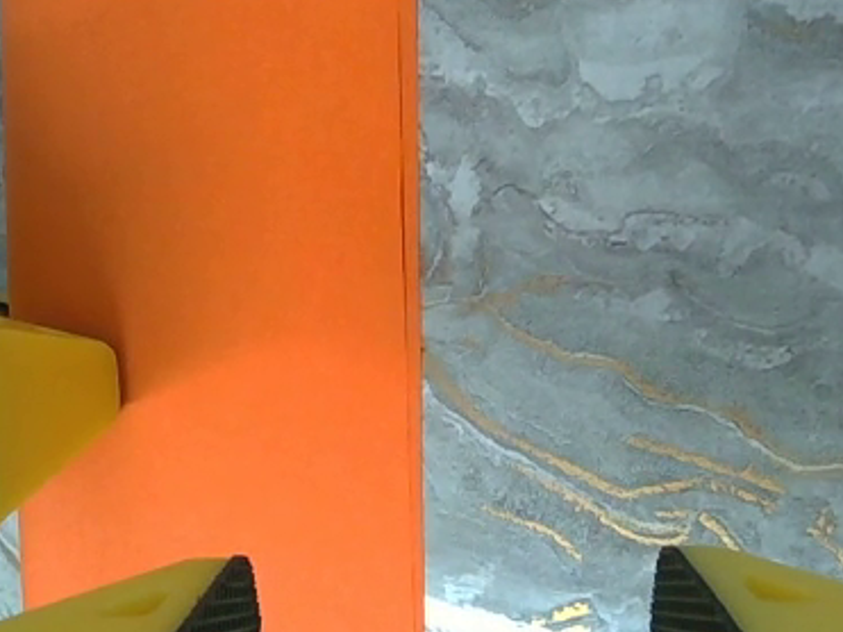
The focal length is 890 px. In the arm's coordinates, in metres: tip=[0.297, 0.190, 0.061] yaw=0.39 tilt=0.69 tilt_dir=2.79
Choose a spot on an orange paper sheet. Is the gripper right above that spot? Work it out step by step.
Orange paper sheet: at (212, 17)
Going straight down, the gripper lands at: (618, 489)
Gap right in the image ≈ -0.075 m
Gap up in the image ≈ 0.081 m
Image right, in the arm's axes = (cos(yaw), sin(yaw)) = (cos(0.39), sin(0.39)) = (0.925, 0.380)
Image up, in the arm's axes = (-sin(yaw), cos(yaw)) = (-0.380, 0.925)
Move = gap right × image right + gap up × image up = -0.075 × (0.925, 0.380) + 0.081 × (-0.380, 0.925) = (-0.100, 0.046) m
New position = tip + move = (0.297, 0.190) + (-0.100, 0.046) = (0.197, 0.236) m
Length of the move = √((-0.100)² + 0.046²) = 0.110 m
Lined up (within 0.02 m)? 0.110 ≥ 0.02, so no
